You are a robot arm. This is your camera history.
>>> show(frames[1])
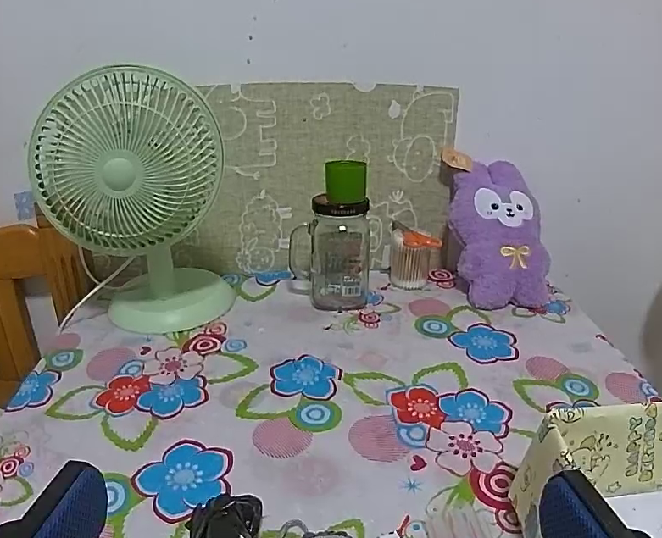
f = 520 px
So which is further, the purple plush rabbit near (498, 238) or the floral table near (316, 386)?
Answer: It's the purple plush rabbit.
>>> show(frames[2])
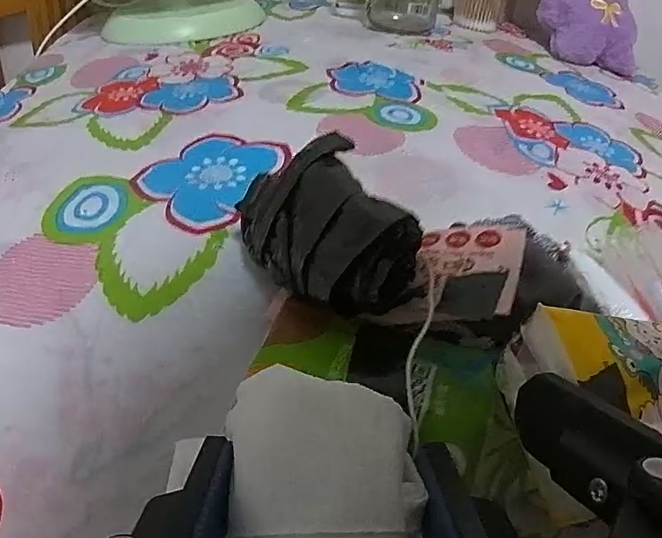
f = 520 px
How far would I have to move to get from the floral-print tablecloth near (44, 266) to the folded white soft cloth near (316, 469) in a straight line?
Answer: ~6.7 inches
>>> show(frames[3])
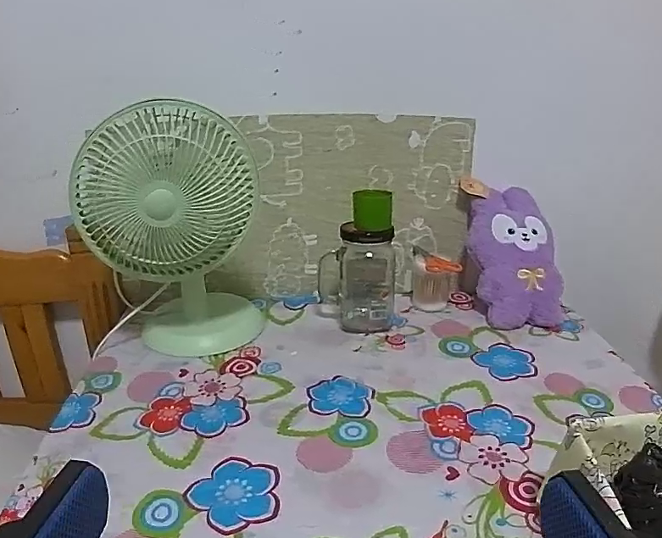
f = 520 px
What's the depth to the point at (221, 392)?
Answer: It's roughly 22.3 inches from the lens.
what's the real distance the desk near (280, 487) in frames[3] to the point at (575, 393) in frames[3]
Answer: Straight line: 14.0 inches.
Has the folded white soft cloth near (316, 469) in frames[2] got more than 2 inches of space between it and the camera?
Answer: Yes.
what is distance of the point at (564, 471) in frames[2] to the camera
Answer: 3.4 inches.
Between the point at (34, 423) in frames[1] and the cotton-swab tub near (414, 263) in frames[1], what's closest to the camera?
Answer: The point at (34, 423) in frames[1] is the nearer one.
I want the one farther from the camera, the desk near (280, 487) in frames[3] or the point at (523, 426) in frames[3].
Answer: Looks like the point at (523, 426) in frames[3].
